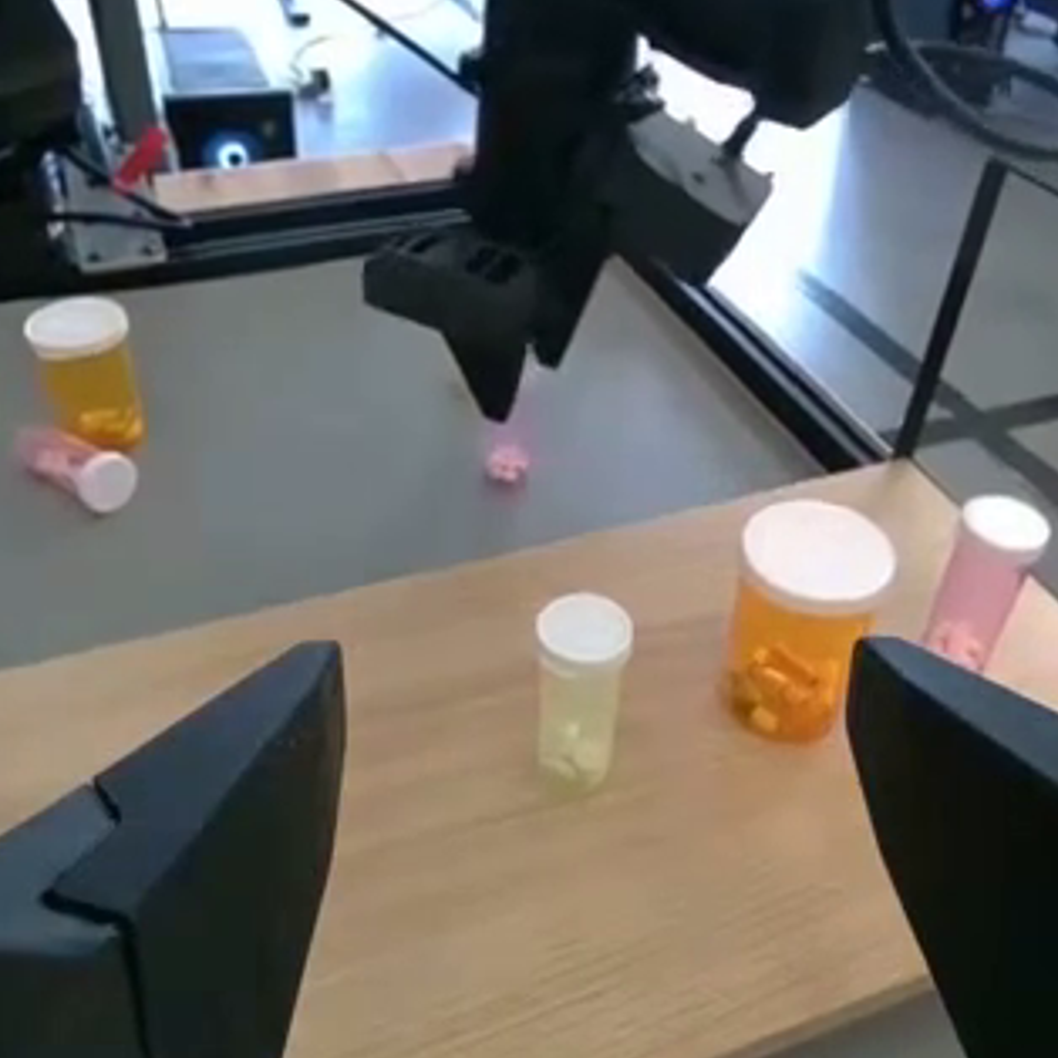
In a mirrored copy of this image, which would be further left, the small pink bottle at (89, 470) or the white cap at (820, 557)?
the white cap

Putting the white cap at (820, 557) and the small pink bottle at (89, 470) in a lunchbox without changing their sideways order in the image, on which side does the small pink bottle at (89, 470) end up: left or right?
left

In a depth map coloured red for near and blue for far, would the white cap at (820, 557) be redder than the small pink bottle at (89, 470)?
yes

